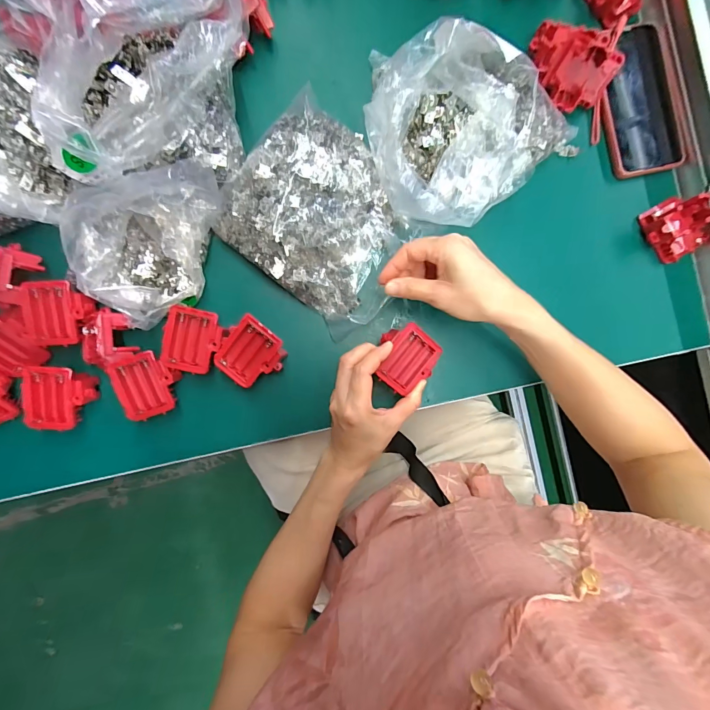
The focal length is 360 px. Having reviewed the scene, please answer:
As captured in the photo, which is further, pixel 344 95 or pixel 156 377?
pixel 344 95

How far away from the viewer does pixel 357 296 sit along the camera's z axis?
0.409 metres

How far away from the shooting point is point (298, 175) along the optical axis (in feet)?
1.203

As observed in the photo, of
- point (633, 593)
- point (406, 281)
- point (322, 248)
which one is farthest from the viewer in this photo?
point (322, 248)

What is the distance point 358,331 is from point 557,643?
1.009ft

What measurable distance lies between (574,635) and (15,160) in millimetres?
614

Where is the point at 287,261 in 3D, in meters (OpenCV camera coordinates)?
(-0.071, -0.099, 0.383)

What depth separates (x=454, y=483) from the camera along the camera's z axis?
44.2 centimetres

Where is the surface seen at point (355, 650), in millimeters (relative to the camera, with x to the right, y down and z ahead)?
(0, 201, 241)

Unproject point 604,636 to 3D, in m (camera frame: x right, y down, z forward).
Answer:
(0.137, 0.155, 0.193)

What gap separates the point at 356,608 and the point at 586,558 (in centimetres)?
17.0

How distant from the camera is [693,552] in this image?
0.753 feet

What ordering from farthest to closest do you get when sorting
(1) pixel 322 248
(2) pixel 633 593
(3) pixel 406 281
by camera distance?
(1) pixel 322 248 > (3) pixel 406 281 > (2) pixel 633 593

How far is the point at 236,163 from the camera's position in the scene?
0.384 metres

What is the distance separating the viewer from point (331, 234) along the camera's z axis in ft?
1.285

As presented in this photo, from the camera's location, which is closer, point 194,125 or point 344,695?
point 344,695

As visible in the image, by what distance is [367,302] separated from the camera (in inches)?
15.86

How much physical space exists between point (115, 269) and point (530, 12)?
1.836ft

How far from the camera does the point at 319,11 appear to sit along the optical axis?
0.418 m

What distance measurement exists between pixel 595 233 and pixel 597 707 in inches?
17.20

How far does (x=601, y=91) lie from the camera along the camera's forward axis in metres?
0.399

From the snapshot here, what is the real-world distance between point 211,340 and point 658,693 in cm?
40.3

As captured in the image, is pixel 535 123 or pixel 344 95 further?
pixel 344 95
